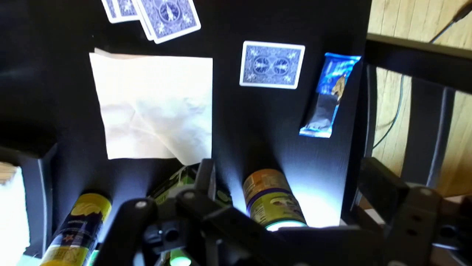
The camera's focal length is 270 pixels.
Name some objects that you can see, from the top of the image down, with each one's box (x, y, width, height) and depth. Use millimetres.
- blue playing card: [137, 0, 64, 44]; 343 mm
- blue playing card: [131, 0, 24, 41]; 341 mm
- black wooden chair: [342, 34, 130, 184]; 320 mm
- blue playing card: [240, 41, 65, 48]; 391 mm
- white paper napkin: [90, 49, 122, 116]; 395 mm
- blue snack bar: [299, 53, 62, 85]; 392 mm
- yellow and blue canister: [40, 193, 71, 73]; 375 mm

